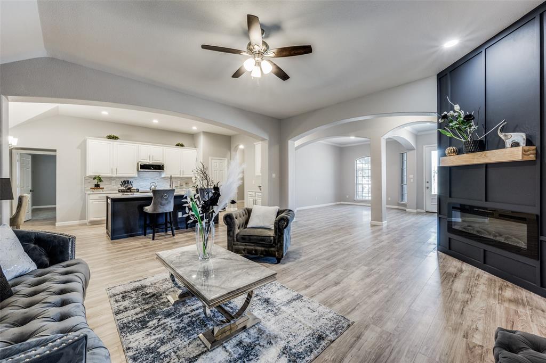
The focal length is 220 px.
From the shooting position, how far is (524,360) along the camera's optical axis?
0.96 m

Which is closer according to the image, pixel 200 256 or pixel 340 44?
pixel 200 256

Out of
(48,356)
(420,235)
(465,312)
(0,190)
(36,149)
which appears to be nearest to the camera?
(48,356)

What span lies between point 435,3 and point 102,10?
11.1 feet

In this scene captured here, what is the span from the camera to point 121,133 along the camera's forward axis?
23.3 ft

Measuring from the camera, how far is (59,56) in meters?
3.11

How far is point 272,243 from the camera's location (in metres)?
3.27

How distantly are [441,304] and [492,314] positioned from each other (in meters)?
0.39

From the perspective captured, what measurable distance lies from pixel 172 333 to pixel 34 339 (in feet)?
3.85

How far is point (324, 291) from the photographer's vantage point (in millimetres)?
2504

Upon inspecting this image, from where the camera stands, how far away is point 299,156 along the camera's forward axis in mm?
9172

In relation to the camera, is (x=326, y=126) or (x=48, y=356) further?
(x=326, y=126)

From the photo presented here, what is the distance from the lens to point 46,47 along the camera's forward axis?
290cm

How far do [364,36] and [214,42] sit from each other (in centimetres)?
186

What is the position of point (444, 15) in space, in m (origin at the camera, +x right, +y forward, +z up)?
(1.85, 2.39, 1.80)

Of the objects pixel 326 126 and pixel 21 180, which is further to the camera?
pixel 21 180

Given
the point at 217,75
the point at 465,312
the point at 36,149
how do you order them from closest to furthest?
the point at 465,312 → the point at 217,75 → the point at 36,149

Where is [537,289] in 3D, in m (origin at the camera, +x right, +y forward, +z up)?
(2.83, 2.37, -1.16)

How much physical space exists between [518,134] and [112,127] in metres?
9.05

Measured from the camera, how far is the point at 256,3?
7.10 ft

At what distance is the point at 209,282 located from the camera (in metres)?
1.74

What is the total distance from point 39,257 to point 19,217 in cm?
382

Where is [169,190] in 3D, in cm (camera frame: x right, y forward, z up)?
(-217, 467, -19)
